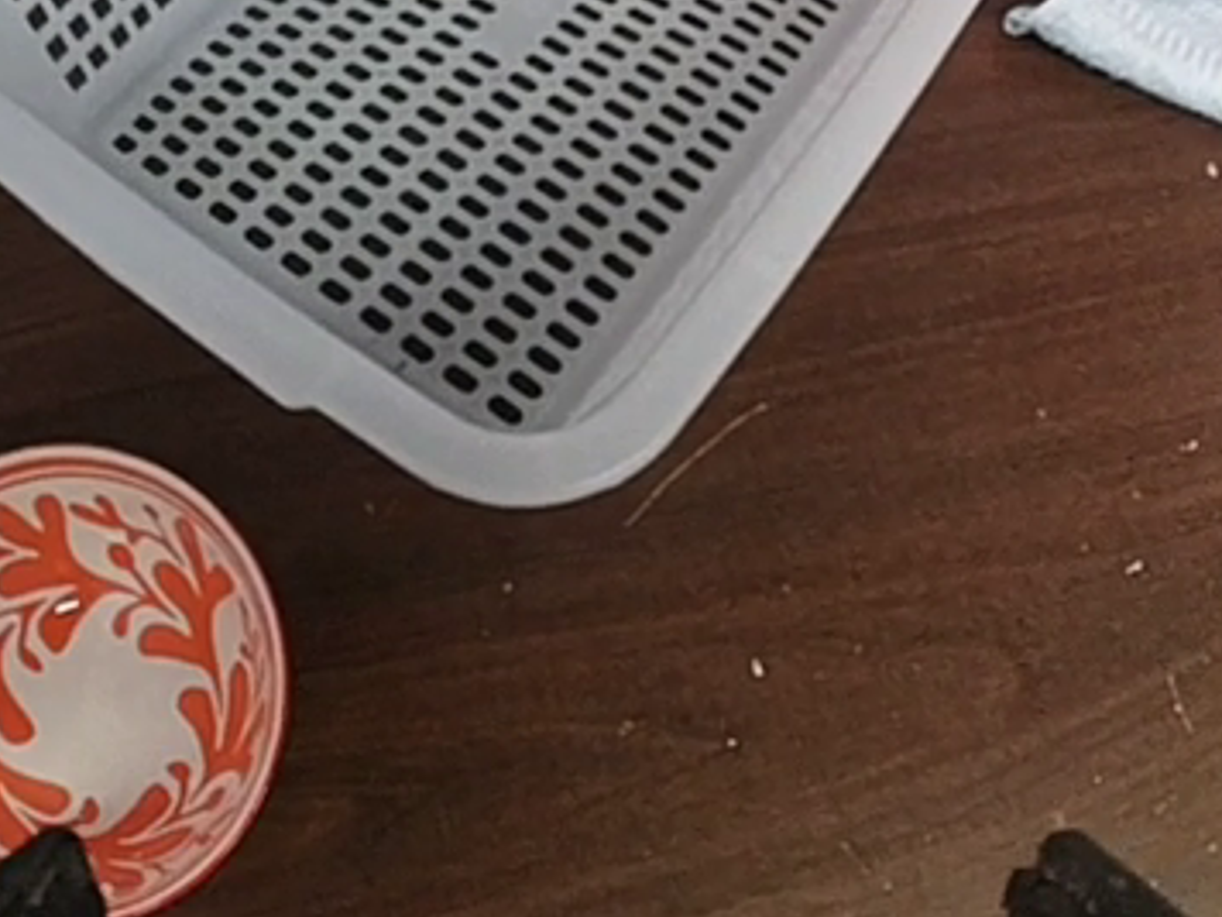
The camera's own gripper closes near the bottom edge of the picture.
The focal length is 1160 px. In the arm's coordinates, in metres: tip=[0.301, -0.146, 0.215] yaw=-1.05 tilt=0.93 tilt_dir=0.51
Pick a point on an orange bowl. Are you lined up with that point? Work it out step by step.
Orange bowl: pixel (63, 657)
Going straight down, the gripper lands at: (545, 902)
Offset right in the image ≈ -0.129 m
Offset up in the image ≈ 0.056 m
Image right, in the arm's axes = (cos(yaw), sin(yaw)) = (cos(-1.05), sin(-1.05)) = (0.498, -0.867)
Image up, in the arm's axes = (-sin(yaw), cos(yaw)) = (0.867, 0.498)
Move = offset right × image right + offset up × image up = -0.129 × (0.498, -0.867) + 0.056 × (0.867, 0.498) = (-0.016, 0.140) m
Goal = tip + move = (0.301, -0.146) + (-0.016, 0.140) = (0.285, -0.006) m
Length of the move = √((-0.016)² + 0.140²) = 0.141 m
Lined up (within 0.02 m)? 0.141 ≥ 0.02, so no
